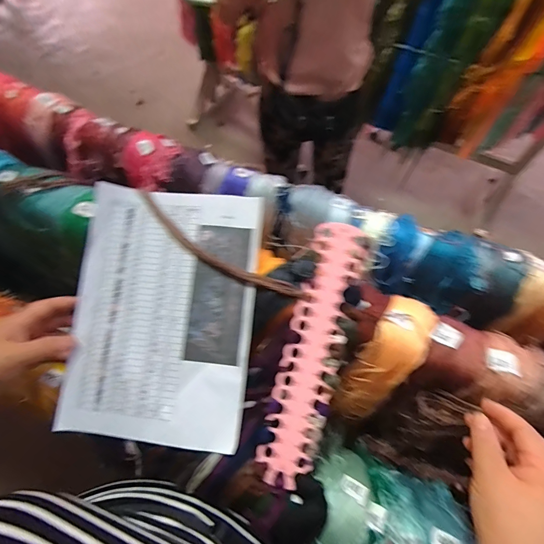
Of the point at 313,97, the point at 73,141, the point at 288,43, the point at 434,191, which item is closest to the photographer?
the point at 73,141

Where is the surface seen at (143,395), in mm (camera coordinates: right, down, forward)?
(-149, 143, 367)

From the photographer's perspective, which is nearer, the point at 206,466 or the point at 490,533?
the point at 490,533

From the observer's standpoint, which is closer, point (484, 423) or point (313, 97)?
point (484, 423)

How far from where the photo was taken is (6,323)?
0.350 metres

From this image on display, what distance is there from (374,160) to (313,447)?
67.93 inches

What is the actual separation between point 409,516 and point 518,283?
1.142 ft

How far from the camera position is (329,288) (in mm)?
361

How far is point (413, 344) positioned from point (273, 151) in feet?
3.466

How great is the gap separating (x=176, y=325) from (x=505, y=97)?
1.588 metres

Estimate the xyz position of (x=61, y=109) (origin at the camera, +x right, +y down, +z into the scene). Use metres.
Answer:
(-0.393, -0.304, 0.593)

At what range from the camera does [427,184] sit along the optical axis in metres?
1.863

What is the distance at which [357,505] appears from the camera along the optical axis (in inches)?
13.34

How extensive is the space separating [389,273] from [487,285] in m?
0.138

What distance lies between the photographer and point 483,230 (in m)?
1.821

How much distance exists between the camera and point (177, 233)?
0.393m

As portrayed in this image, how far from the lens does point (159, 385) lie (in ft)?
1.213

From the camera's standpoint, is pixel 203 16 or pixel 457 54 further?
pixel 203 16

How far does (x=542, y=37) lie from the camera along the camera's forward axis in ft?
3.629

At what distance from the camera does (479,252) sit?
1.561 ft

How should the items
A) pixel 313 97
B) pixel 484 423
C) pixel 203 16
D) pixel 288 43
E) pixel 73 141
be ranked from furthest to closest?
pixel 203 16 > pixel 313 97 > pixel 288 43 > pixel 73 141 > pixel 484 423

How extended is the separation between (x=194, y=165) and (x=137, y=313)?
0.907 ft

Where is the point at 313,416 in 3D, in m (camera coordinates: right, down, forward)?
(0.045, 0.158, 0.347)
